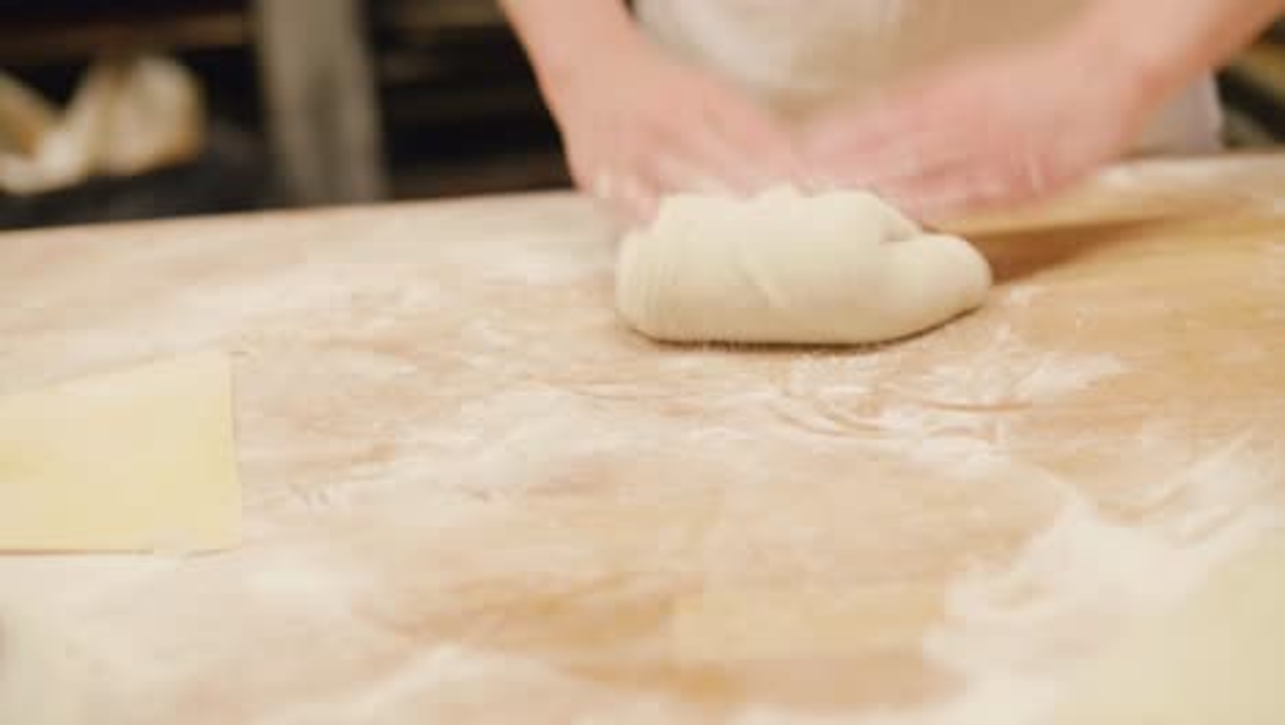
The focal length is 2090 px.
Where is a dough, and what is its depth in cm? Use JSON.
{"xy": [792, 270], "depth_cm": 105.9}
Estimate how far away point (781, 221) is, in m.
1.078
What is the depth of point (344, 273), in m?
1.220
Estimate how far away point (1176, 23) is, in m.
1.158
